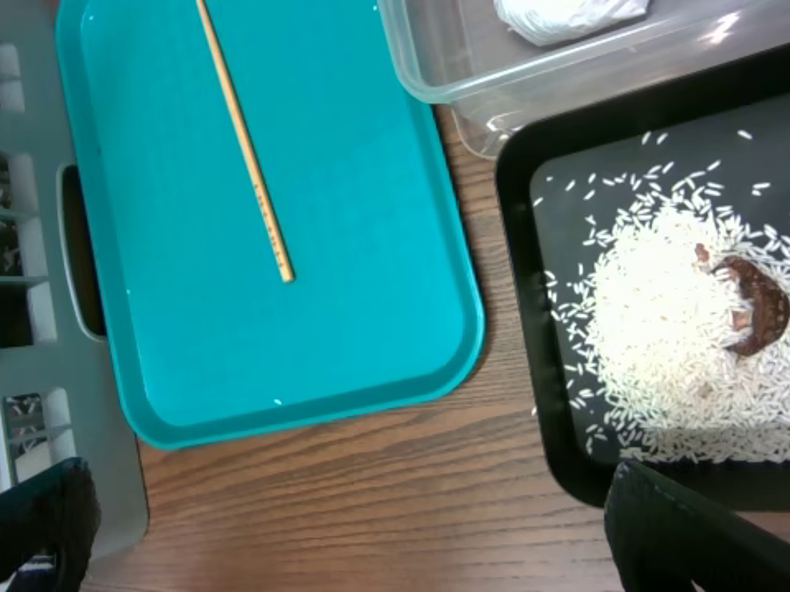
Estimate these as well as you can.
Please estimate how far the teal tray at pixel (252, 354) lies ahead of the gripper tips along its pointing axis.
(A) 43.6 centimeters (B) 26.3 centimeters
B
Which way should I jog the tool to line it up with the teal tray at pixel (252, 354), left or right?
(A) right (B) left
B
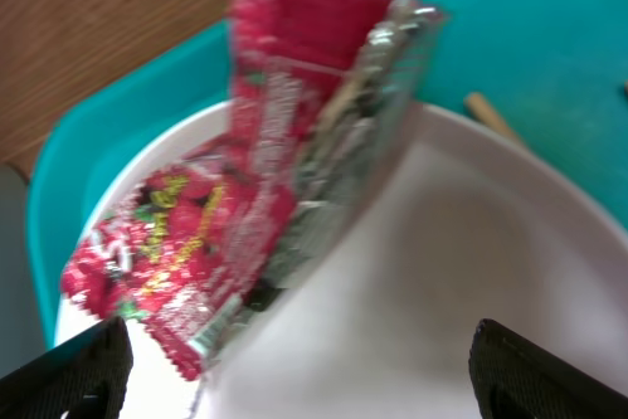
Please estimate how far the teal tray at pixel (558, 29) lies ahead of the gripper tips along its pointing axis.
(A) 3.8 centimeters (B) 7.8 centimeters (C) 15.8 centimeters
A
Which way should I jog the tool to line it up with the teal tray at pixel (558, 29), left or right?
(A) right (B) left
A
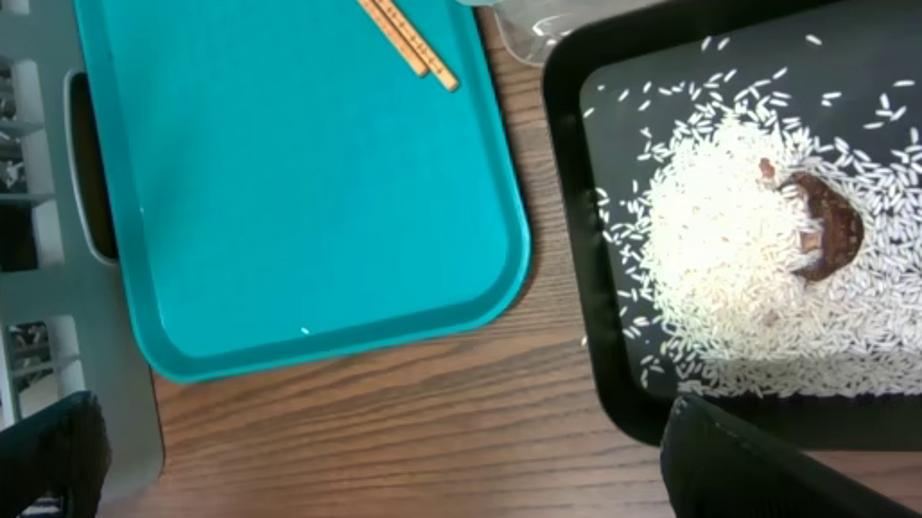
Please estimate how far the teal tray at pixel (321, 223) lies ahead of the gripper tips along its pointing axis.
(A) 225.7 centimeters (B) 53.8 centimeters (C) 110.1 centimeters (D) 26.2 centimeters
D
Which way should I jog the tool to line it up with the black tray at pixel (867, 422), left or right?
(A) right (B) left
A
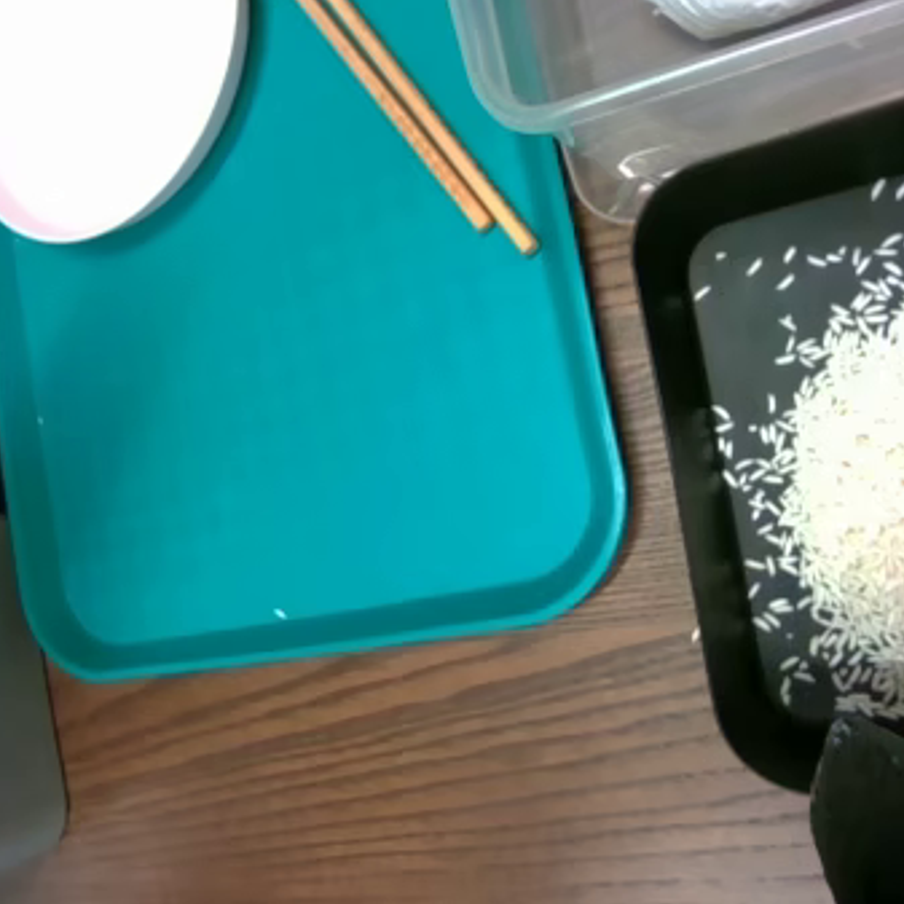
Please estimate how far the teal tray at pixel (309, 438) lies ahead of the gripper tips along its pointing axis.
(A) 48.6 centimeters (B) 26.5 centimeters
B
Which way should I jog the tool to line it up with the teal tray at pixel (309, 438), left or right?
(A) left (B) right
A
